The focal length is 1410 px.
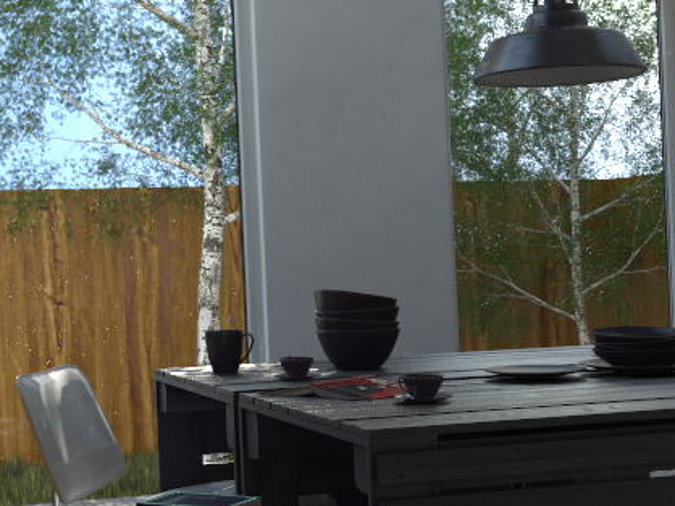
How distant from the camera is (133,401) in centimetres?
471

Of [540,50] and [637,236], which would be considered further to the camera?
[637,236]

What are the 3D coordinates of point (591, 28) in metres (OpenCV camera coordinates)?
(0.61, -0.54, 3.46)

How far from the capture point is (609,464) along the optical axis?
257cm

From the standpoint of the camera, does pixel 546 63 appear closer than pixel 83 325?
Yes

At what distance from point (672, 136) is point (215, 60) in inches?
70.2

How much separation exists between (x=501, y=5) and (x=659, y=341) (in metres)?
2.21

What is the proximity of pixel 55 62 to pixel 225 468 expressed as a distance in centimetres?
154

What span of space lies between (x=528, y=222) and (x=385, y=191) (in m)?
0.61

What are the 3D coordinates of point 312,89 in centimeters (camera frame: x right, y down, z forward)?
(-9, -56, 486)

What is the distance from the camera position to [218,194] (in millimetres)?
4830

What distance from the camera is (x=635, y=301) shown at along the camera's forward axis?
17.7ft

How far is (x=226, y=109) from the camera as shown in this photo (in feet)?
15.9

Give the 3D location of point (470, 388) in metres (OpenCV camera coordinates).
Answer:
(0.28, 0.30, 3.11)

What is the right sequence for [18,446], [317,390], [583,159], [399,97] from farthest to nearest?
[583,159] > [399,97] > [18,446] > [317,390]

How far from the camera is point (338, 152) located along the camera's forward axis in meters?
4.89

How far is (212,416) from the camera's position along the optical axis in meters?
3.94

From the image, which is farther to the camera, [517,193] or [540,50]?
[517,193]

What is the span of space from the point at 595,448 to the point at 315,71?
2.56m

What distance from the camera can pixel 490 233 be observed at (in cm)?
517

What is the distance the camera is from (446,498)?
2.45 m

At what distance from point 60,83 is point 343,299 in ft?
5.01

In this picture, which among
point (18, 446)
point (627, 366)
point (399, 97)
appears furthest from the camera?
point (399, 97)
